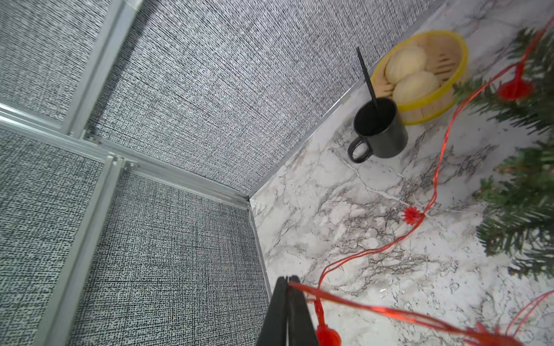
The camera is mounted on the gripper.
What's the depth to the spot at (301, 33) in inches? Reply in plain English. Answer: Close to 17.9 inches.
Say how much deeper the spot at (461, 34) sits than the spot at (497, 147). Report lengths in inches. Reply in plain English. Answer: Estimated 3.5 inches.
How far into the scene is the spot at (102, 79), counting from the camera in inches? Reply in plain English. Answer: Roughly 14.6 inches.
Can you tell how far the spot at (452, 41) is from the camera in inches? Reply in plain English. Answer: It's roughly 14.1 inches from the lens.
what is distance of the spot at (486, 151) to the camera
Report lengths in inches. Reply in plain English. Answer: The camera is 12.5 inches from the spot at (486, 151).
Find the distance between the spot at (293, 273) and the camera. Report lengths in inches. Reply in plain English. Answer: I'd say 18.7 inches.
